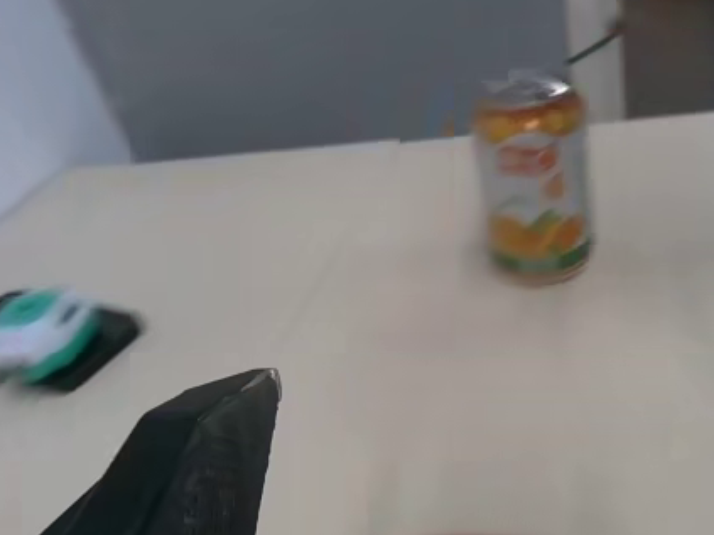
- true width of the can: 2.3 inches
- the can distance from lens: 14.5 inches
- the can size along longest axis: 4.7 inches
